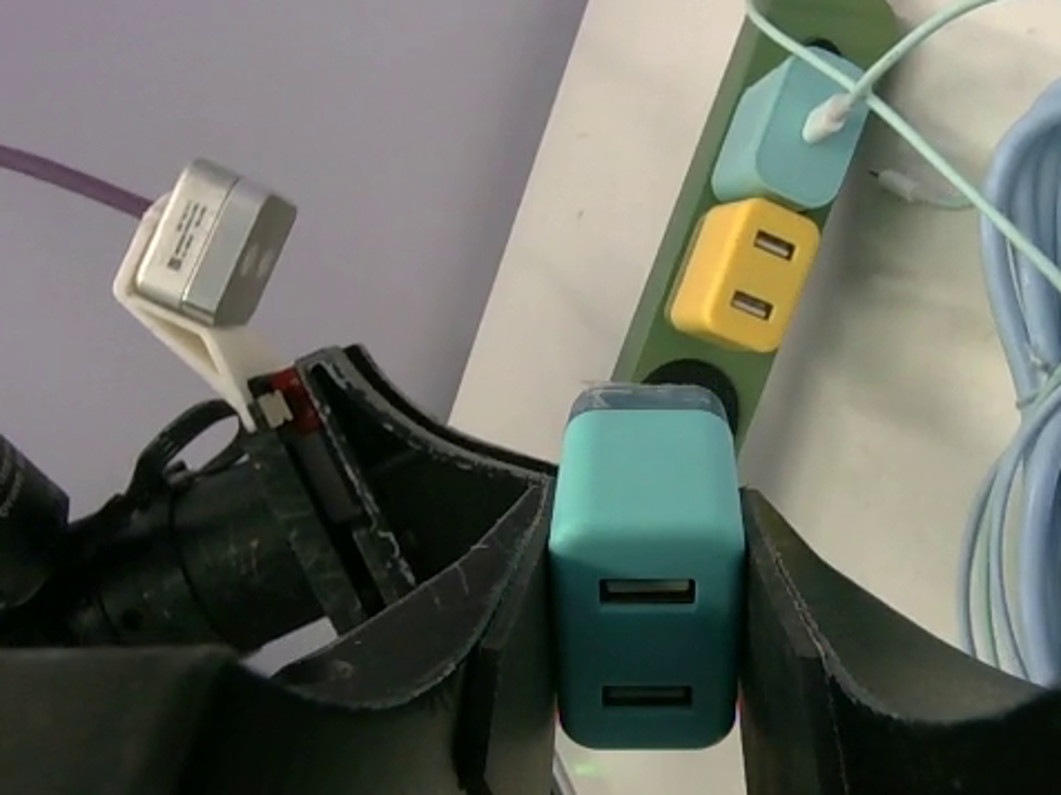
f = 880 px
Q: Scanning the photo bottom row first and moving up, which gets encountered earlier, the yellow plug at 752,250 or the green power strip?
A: The yellow plug
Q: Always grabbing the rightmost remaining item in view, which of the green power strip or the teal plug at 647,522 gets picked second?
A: The teal plug
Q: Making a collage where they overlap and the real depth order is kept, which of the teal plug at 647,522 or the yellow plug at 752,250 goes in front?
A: The teal plug
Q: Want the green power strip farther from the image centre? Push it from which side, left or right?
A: Left
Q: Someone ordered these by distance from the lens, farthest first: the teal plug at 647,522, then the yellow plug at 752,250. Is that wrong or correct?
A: Wrong
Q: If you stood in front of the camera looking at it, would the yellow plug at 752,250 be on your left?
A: Yes
